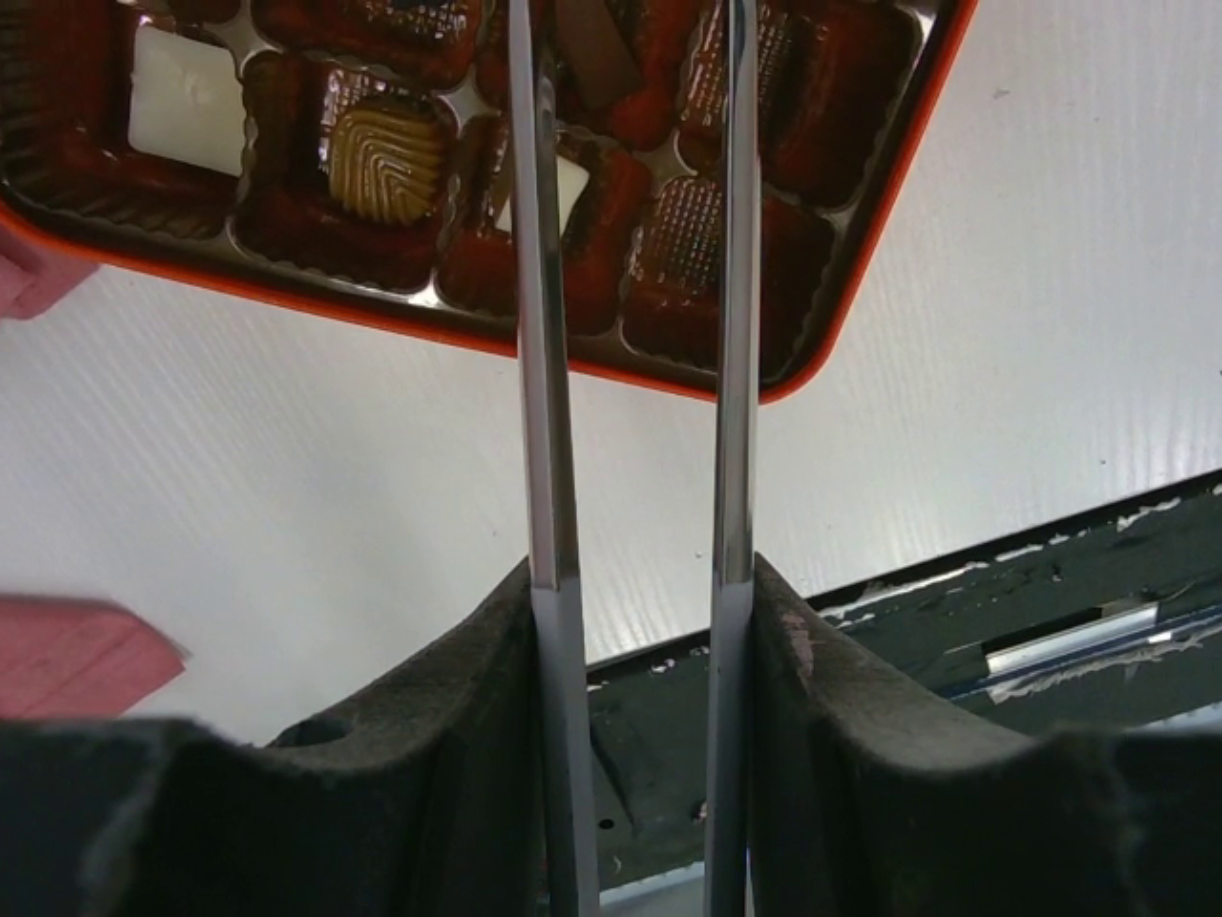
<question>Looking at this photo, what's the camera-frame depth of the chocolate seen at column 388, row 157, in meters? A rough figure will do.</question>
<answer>Roughly 0.19 meters.</answer>
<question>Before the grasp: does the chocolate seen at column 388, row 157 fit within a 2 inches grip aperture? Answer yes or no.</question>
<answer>Yes.</answer>
